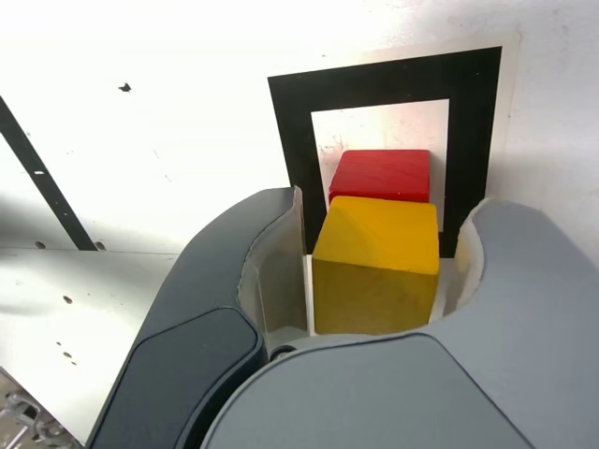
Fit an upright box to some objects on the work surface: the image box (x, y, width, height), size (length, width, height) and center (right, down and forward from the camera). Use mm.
1. red cube: [329, 150, 101, 53], [39, 5, 40], [36, -24, 160] mm

